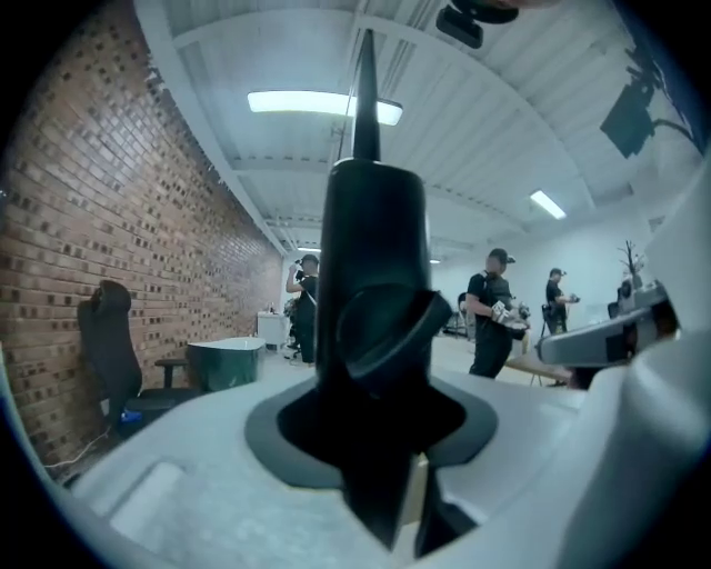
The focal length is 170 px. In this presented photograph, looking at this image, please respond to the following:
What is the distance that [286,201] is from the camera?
95.81 inches

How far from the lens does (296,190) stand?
2.177m

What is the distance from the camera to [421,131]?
1237mm

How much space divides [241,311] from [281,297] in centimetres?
179.2

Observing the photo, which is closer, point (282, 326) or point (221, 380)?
point (221, 380)

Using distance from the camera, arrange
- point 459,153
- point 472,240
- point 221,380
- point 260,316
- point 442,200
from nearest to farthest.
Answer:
point 221,380, point 459,153, point 442,200, point 260,316, point 472,240

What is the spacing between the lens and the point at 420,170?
1.770m

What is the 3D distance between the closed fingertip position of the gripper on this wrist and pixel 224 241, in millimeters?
2174

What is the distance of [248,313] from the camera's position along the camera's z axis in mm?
2257

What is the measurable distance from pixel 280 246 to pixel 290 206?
110.8 centimetres

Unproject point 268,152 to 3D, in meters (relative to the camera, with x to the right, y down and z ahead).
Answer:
(-1.032, -1.467, 1.459)

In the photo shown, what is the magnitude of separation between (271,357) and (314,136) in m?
3.066

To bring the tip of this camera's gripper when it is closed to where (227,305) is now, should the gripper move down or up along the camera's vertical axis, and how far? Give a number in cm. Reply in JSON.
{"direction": "down", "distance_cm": 21.2}

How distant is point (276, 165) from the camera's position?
1569mm

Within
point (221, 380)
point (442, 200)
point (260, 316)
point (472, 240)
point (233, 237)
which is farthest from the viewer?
point (472, 240)

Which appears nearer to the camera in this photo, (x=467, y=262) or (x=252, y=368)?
(x=252, y=368)

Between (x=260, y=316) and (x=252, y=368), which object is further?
(x=260, y=316)

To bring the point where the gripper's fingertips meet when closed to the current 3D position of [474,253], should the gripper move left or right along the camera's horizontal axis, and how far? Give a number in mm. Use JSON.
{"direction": "right", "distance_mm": 2790}

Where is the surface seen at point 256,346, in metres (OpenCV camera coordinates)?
(-1.000, 0.611, 1.401)

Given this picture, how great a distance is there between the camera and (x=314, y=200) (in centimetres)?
245.1

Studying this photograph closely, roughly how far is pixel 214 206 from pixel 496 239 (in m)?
4.911

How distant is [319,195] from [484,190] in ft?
8.030

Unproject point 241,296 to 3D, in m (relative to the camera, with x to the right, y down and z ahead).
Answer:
(-1.652, 0.186, 2.046)

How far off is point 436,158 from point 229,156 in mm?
2401

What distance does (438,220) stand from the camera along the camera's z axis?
2.897 metres

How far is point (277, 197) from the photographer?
229.5cm

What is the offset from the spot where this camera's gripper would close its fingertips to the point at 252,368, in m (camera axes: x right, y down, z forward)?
(-0.929, 0.683, 1.089)
